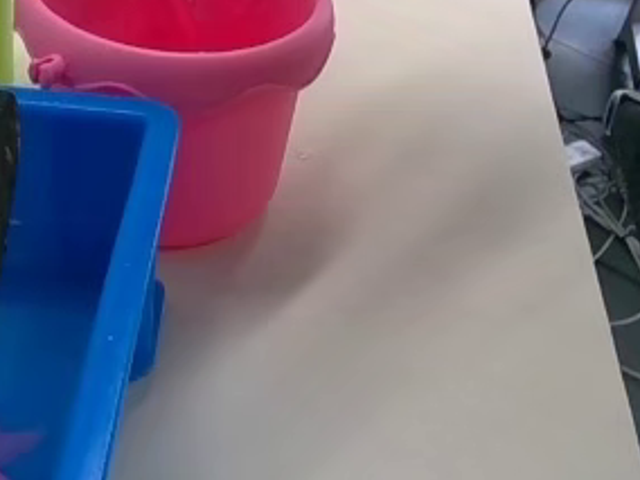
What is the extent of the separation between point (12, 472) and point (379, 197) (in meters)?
0.180

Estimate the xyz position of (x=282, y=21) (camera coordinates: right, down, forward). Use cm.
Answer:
(-1.4, -8.0, 31.5)

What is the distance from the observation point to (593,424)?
11.09 inches

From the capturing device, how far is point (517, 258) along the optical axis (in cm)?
33.7

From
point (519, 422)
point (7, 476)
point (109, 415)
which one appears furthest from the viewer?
point (519, 422)

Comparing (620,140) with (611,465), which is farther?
(611,465)

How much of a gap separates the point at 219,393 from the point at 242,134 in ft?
0.265

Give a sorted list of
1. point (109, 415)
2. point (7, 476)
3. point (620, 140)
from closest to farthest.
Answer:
1. point (620, 140)
2. point (109, 415)
3. point (7, 476)

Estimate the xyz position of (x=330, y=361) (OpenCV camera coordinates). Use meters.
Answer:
(0.002, 0.038, 0.286)

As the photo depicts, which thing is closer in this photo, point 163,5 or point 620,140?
point 620,140

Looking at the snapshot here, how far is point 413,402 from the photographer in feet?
0.914

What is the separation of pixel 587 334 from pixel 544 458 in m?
0.059

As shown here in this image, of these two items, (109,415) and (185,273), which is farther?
(185,273)

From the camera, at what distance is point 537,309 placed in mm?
317

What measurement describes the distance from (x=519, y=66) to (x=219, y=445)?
0.267m

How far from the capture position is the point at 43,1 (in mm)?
285

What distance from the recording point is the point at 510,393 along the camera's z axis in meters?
0.287

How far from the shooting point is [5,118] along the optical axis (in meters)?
0.088

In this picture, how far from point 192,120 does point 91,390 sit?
109mm

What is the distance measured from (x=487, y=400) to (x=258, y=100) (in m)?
0.118

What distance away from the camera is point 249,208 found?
1.035 ft

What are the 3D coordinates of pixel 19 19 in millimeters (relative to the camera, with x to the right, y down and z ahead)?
(-97, -71, 272)

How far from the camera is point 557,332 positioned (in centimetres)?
31.1
